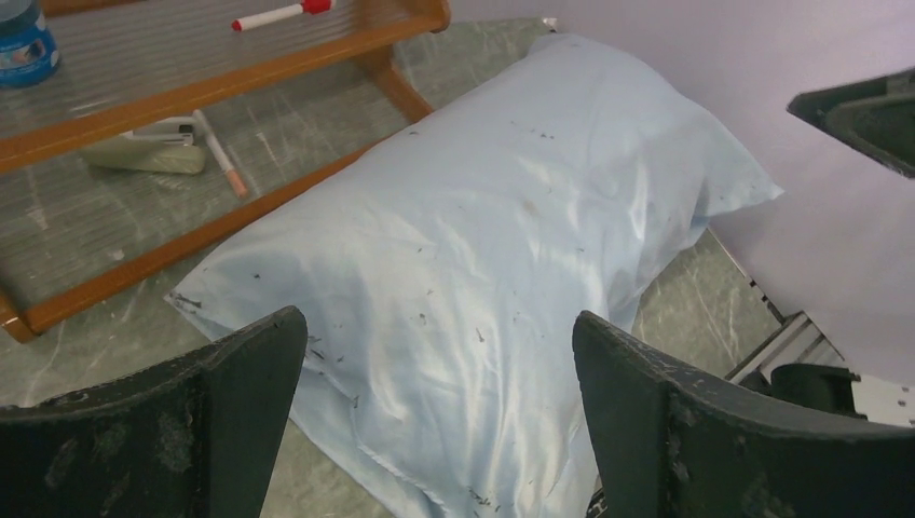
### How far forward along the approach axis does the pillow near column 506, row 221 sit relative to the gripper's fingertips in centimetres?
Roughly 20.1 centimetres.

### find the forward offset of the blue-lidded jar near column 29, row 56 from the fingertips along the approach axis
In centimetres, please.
Roughly 22.5 centimetres.

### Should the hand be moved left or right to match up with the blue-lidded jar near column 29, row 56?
Left.

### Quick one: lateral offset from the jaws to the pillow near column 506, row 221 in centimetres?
4.7 centimetres to the right.

